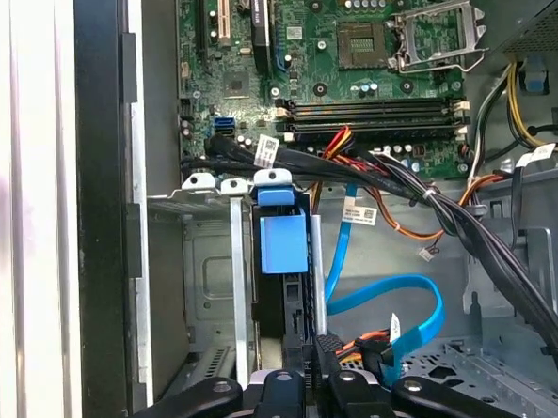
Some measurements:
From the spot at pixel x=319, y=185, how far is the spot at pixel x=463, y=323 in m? 0.186 m
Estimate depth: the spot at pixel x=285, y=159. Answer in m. 0.243 m
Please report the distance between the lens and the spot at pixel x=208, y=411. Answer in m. 0.096 m
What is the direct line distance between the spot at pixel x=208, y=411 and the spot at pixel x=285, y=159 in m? 0.171 m
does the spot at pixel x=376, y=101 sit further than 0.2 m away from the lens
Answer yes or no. yes
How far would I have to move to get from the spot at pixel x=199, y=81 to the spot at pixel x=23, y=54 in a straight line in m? 0.166 m
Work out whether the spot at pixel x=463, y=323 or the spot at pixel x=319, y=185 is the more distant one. the spot at pixel x=463, y=323
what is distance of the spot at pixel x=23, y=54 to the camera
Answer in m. 0.336 m
